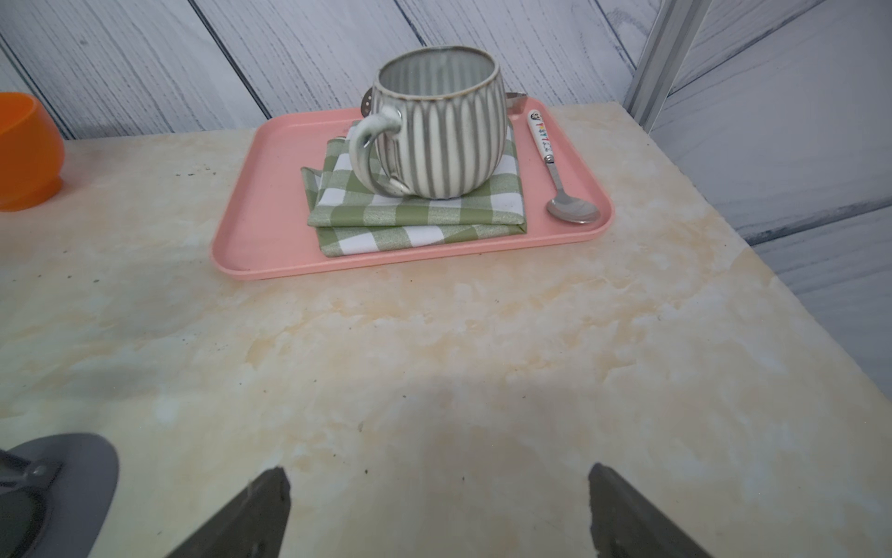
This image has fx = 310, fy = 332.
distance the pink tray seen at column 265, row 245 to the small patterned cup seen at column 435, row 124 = 15.7 centimetres
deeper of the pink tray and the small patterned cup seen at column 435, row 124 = The pink tray
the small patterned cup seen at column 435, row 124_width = 9.5 centimetres
